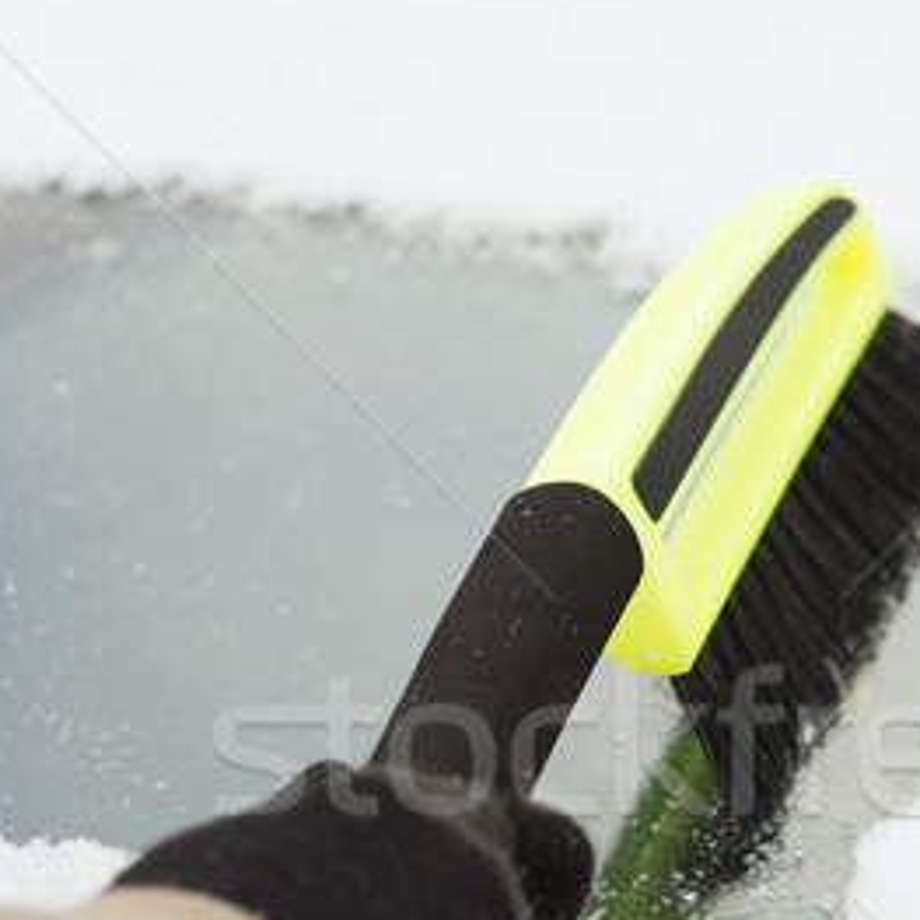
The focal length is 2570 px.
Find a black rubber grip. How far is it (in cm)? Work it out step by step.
Position in the image: (519, 641)
Edges: (435, 774), (603, 494)
Span in the image = √((603 − 435)² + (774 − 494)²) = 327 px
Real span ≈ 9.3 cm
Distance from the camera = focal length × real span / span in the image = 2570 × 9.3 / 327 = 73.1 cm
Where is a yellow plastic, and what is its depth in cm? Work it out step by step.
Position in the image: (739, 428)
Edges: (610, 652), (823, 183)
Span in the image = √((823 − 610)² + (652 − 183)²) = 515 px
Real span ≈ 16.6 cm
Distance from the camera = focal length × real span / span in the image = 2570 × 16.6 / 515 = 82.8 cm
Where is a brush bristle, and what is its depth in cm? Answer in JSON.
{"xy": [834, 561], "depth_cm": 87.0}
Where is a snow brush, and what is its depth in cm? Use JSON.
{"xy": [676, 582], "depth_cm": 78.9}
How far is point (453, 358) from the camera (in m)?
0.919
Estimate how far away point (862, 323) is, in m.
0.884
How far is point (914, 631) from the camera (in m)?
0.848
